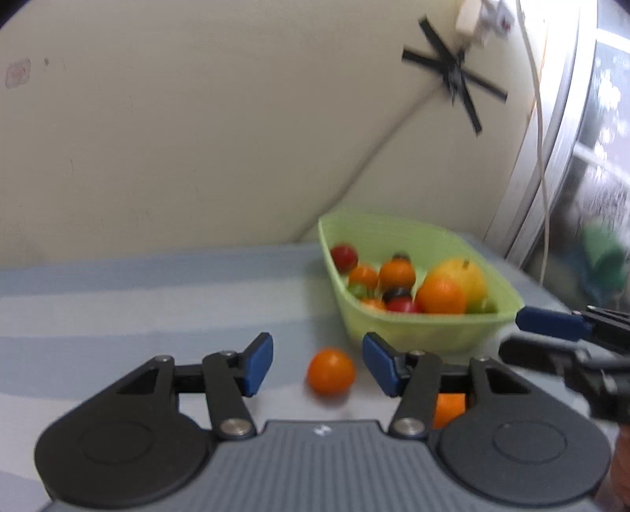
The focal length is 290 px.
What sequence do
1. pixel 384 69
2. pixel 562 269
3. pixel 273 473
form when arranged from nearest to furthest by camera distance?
pixel 273 473 < pixel 384 69 < pixel 562 269

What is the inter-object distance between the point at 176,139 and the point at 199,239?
4.36 inches

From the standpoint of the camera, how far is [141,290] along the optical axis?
22.2 cm

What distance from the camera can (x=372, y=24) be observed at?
0.22 metres

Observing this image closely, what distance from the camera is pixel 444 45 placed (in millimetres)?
256

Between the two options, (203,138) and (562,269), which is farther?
(562,269)

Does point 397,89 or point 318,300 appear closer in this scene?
point 318,300

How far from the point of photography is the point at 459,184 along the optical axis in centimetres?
41.6

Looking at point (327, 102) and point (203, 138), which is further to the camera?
point (327, 102)

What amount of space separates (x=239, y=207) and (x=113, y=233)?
0.14 meters

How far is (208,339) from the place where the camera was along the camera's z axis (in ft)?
0.63

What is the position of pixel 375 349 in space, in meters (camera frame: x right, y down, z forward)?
(0.023, 0.033, 0.122)

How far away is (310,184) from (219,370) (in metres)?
0.26

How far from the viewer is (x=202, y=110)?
22.1cm

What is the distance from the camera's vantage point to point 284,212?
0.32 meters

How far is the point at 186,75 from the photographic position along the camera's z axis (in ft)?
0.64

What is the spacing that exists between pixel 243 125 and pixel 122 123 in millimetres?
118

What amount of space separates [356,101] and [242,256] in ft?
0.68

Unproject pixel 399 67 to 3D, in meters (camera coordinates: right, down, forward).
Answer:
(0.088, -0.231, 0.266)

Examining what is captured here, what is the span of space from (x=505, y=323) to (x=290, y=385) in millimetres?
167

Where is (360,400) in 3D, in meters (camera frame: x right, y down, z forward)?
(0.024, 0.082, 0.174)

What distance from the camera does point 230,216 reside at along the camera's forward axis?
0.30 metres

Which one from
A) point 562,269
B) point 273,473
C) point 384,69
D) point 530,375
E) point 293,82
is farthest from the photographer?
point 562,269
